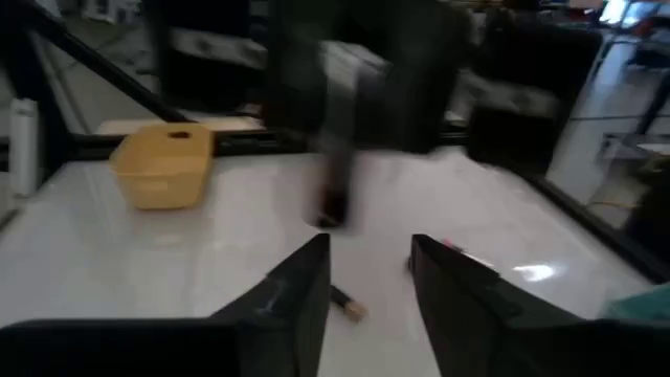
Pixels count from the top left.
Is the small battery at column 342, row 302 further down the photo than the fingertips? Yes.
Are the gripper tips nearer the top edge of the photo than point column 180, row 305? Yes.
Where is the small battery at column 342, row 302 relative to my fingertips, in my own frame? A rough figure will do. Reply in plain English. Looks like 1 centimetre to the left, 16 centimetres down and 17 centimetres forward.
